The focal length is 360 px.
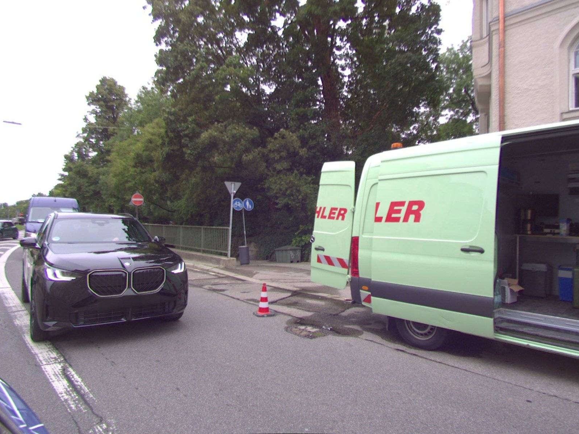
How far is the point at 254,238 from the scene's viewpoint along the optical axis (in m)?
22.0

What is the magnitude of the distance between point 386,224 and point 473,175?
1.18m

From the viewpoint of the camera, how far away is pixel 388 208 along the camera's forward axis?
4.73 metres

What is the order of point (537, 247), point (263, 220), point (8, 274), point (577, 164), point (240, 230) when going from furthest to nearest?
point (240, 230) > point (263, 220) > point (8, 274) > point (537, 247) > point (577, 164)

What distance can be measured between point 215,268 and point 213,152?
6.81m

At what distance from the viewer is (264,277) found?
10.6m

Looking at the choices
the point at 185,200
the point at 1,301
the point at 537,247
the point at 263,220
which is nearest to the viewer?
the point at 537,247

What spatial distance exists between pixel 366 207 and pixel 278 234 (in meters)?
15.2

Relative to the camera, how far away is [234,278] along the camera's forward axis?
34.4 feet

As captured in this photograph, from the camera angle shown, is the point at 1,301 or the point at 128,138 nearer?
the point at 1,301

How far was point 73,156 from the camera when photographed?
68.3m

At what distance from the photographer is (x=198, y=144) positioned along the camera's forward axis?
56.3 feet

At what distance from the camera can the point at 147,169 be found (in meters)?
29.4

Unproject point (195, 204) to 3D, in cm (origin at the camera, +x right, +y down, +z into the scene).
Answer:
(-595, -75, 2296)

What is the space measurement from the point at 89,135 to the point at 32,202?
3918cm

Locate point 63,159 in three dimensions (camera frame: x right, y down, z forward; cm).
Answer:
(-4229, -1044, 6801)

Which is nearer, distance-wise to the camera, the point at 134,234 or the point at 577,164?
the point at 577,164

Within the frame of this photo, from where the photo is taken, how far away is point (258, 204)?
2520cm

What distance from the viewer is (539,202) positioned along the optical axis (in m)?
4.98

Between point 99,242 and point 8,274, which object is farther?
point 8,274

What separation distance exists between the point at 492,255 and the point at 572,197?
2089 millimetres

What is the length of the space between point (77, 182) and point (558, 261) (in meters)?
55.2

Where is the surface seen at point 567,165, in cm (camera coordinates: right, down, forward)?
(374, -67, 482)
